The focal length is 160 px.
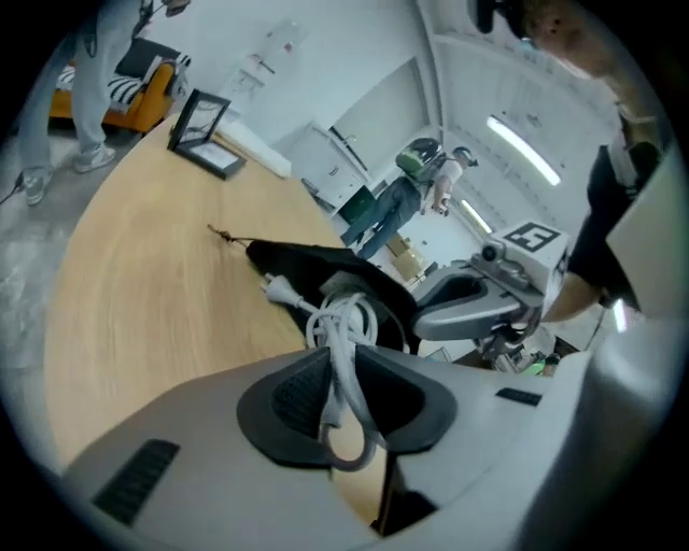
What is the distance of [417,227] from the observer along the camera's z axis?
470.4 cm

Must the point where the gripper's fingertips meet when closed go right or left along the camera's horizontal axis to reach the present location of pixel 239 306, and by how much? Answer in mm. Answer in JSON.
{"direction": "left", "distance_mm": 108}

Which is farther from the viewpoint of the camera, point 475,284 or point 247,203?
point 247,203

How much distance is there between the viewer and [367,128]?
6.240 feet

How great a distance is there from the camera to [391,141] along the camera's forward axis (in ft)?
7.563

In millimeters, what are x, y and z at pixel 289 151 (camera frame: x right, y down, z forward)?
(-626, -1408, 1612)

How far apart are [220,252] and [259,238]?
7.2cm

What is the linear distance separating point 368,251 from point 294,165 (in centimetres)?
126.1

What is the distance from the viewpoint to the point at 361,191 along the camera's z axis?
2.376 meters

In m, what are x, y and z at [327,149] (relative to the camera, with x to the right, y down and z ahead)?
(-0.144, -1.226, 1.411)

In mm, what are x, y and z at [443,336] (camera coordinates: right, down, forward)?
(80, 53, 112)

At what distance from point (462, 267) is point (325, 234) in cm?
33.2

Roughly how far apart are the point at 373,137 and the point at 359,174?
2.974ft

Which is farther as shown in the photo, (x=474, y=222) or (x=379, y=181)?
(x=474, y=222)

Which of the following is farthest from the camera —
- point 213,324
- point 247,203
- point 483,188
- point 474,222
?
point 474,222

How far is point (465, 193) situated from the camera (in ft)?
11.111

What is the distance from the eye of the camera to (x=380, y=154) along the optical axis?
247.4cm

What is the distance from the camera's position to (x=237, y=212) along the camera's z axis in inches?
8.50

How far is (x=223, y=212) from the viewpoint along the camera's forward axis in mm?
192

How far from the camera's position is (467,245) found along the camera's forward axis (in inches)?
153.13

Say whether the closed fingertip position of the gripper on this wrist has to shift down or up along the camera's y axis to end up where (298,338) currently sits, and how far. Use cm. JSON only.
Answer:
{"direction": "down", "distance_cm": 2.3}

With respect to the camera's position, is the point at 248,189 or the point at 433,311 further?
the point at 248,189

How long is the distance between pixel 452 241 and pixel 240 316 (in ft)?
17.219

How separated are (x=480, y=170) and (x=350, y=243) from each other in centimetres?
340.4

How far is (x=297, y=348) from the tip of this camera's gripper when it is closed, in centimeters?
8.0

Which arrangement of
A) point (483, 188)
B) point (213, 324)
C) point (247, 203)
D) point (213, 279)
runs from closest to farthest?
point (213, 324) → point (213, 279) → point (247, 203) → point (483, 188)

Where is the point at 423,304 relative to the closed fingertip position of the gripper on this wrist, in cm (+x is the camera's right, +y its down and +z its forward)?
(6.4, -2.3, 2.3)
